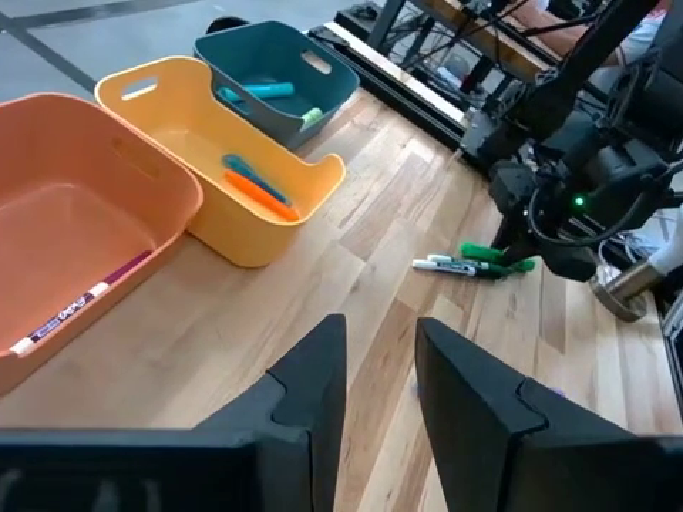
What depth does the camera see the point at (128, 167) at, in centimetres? ~36.7 centimetres
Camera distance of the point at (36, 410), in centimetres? ~27.7 centimetres
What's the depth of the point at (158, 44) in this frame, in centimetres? ~219.3 centimetres
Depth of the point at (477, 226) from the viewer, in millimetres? ~660 millimetres
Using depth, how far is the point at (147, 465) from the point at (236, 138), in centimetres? ~48.7 centimetres
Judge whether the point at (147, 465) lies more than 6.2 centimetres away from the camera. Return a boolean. false
